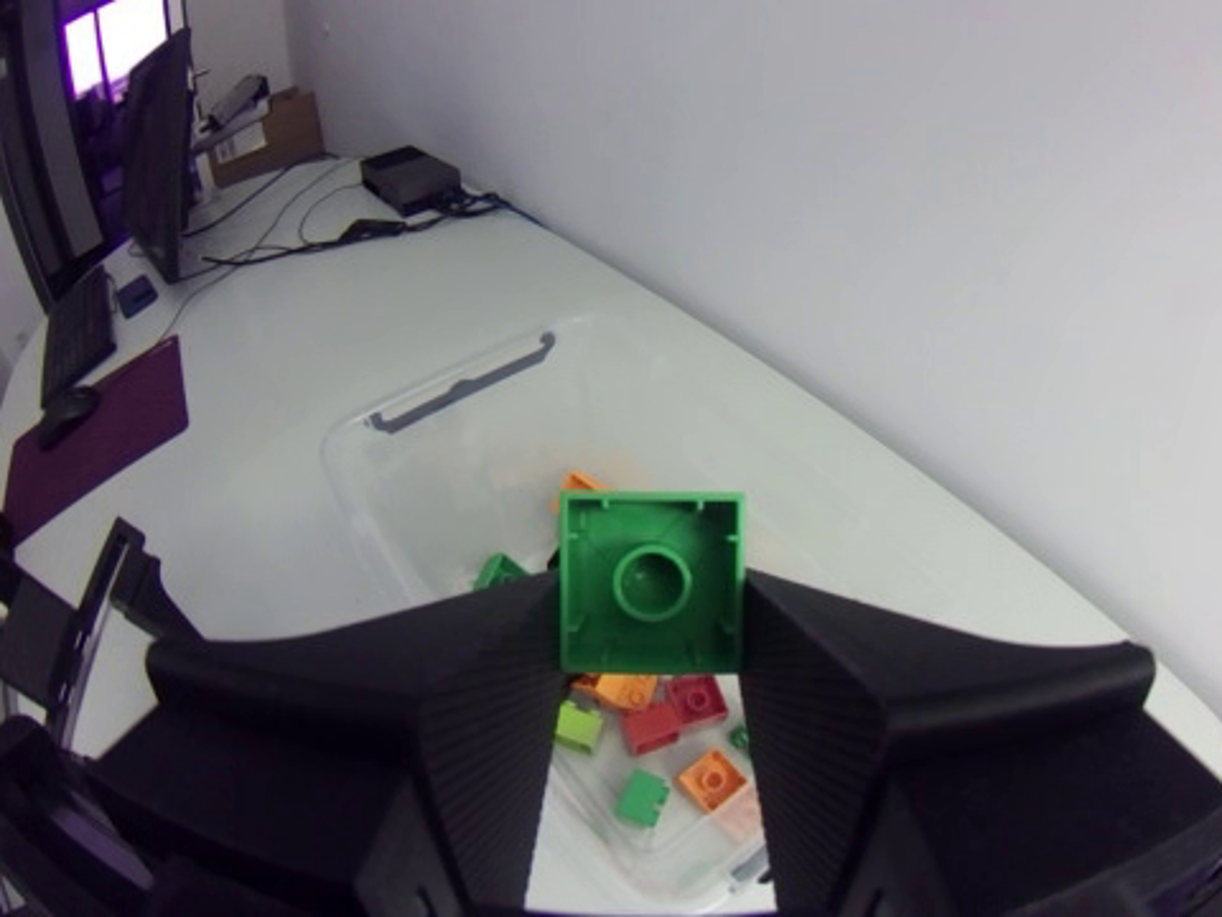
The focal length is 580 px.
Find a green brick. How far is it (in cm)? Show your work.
Pixel: (650, 584)
Opposite edges: (650, 492), (650, 673)
Apparent size = 673 − 492 = 181 px
True size ≈ 3.3 cm
Depth = focal length × true size ÷ apparent size = 580 × 3.3 ÷ 181 = 10.6 cm
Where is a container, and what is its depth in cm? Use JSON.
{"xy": [378, 472], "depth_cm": 29.8}
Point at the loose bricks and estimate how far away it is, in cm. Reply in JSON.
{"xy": [663, 727], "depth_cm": 31.0}
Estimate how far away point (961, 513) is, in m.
0.485
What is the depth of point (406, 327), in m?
0.631
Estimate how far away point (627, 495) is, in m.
0.102
